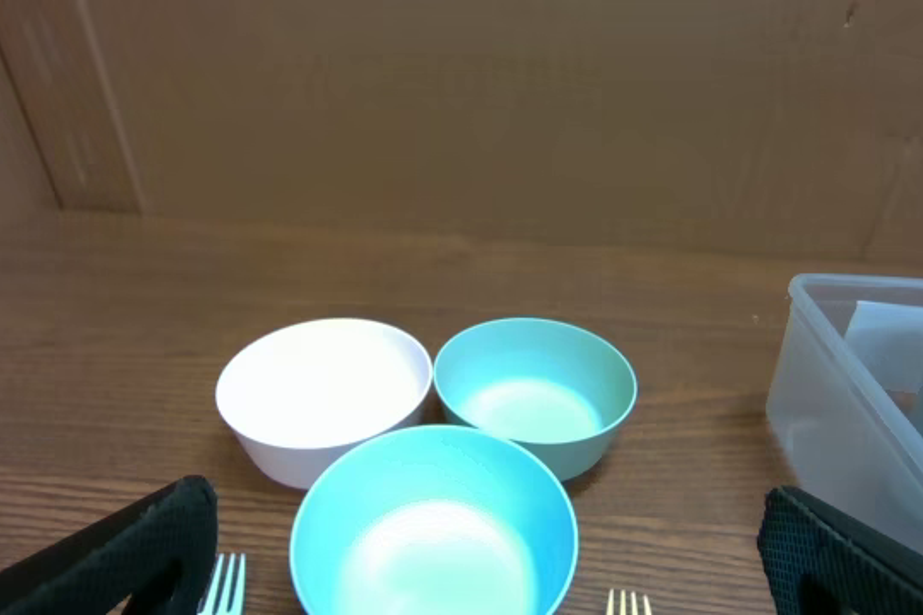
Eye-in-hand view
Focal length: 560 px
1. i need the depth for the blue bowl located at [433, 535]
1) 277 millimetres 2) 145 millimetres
1
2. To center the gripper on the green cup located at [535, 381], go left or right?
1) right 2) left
1
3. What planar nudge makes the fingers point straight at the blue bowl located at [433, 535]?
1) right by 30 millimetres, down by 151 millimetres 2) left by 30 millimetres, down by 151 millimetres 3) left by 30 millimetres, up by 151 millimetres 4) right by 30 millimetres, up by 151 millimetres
2
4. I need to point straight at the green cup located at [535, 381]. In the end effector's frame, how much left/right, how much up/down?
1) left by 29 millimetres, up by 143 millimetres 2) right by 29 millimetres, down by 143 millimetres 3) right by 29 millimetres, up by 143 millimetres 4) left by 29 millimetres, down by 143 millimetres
2
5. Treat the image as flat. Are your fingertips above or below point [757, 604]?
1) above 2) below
1
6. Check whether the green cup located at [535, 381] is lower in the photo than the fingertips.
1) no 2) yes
1
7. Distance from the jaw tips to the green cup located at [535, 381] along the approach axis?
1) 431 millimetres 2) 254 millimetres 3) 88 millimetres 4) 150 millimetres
2
